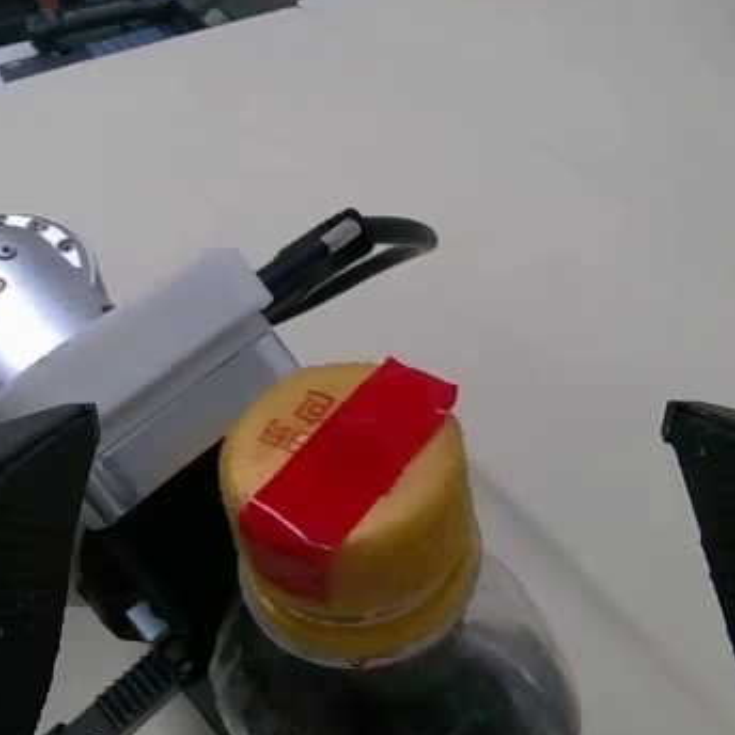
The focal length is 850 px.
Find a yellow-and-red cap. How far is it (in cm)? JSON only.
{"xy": [349, 488], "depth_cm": 9.8}
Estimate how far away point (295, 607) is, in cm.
10.1
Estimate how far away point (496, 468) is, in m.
0.300
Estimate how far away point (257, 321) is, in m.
0.146
